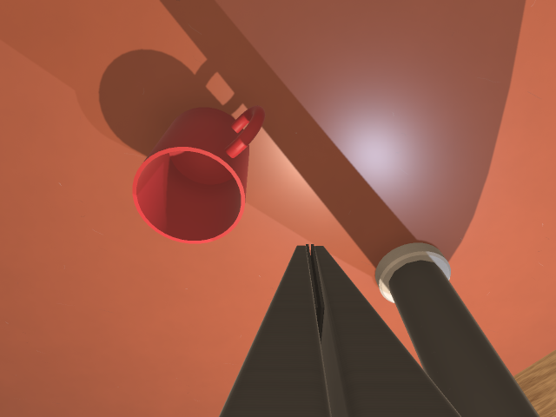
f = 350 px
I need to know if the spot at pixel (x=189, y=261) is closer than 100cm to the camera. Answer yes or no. Yes
